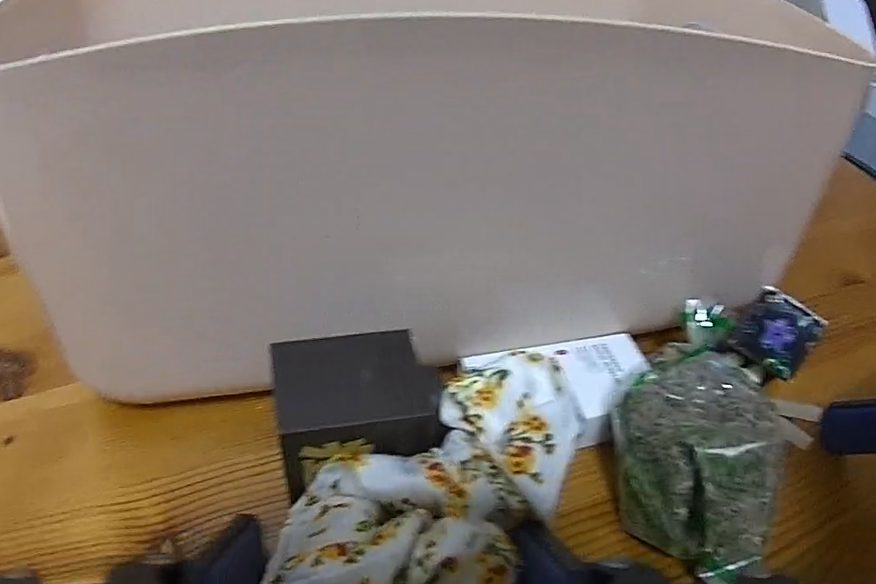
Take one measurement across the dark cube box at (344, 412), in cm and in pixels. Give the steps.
Actual span: about 4.1 cm
Opposite edges: (277, 423), (439, 398)
Span in pixels = sqrt((439 - 277)^2 + (423 - 398)^2) = 164 px
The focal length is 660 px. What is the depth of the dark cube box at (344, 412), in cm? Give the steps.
Distance from the camera = focal length * actual span / span in pixels = 660 * 4.1 / 164 = 16.5 cm
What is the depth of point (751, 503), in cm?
15.1
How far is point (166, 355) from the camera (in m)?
0.179
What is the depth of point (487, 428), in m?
0.165
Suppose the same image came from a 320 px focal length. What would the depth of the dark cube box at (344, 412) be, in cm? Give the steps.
Distance from the camera = focal length * actual span / span in pixels = 320 * 4.1 / 164 = 8.0 cm
